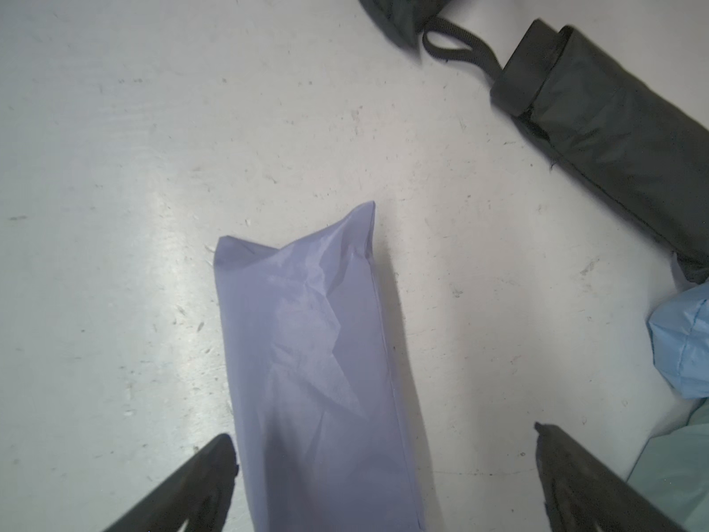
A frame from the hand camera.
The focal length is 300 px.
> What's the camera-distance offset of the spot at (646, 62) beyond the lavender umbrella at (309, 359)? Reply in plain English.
The distance from the camera to the spot at (646, 62) minus the distance to the lavender umbrella at (309, 359) comes out to 123 millimetres.
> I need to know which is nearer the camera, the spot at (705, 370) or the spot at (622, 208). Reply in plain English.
The nearer to the camera, of the spot at (705, 370) and the spot at (622, 208), is the spot at (705, 370).
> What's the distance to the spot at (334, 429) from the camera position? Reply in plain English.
The estimated depth of the spot at (334, 429) from the camera is 115 millimetres.
